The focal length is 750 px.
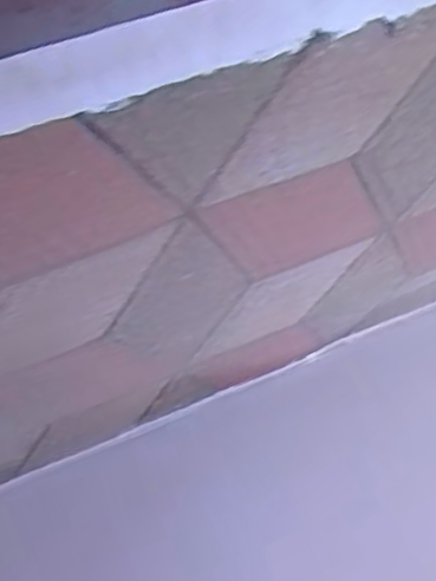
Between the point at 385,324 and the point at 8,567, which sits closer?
the point at 8,567

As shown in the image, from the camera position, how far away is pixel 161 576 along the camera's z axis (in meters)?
1.34

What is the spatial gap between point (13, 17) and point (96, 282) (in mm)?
389

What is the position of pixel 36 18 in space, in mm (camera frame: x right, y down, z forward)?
(-156, -234, 616)

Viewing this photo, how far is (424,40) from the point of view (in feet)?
2.59

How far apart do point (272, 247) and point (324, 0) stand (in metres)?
0.43

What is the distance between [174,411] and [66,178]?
77.3 centimetres

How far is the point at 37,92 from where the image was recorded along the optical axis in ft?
2.02

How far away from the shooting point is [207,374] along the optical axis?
1.32 metres

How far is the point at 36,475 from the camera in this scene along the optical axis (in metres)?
1.34

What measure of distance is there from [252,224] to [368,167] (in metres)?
0.17

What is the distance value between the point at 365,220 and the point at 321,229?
77 mm

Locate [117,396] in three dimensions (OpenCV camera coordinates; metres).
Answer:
(-0.164, 0.169, 1.235)

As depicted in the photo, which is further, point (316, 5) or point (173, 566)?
point (173, 566)

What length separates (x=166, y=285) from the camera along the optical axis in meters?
1.01

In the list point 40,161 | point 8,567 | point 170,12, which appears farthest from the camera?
point 8,567

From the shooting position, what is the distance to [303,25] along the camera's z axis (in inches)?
26.64

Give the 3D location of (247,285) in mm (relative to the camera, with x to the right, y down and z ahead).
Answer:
(43, -10, 1114)

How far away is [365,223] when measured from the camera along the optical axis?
1109mm

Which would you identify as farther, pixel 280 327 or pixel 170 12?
pixel 280 327

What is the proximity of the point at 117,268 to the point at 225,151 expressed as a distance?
21.7cm

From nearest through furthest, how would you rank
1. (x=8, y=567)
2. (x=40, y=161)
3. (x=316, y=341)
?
(x=40, y=161) → (x=8, y=567) → (x=316, y=341)

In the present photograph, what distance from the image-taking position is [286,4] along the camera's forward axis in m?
0.65
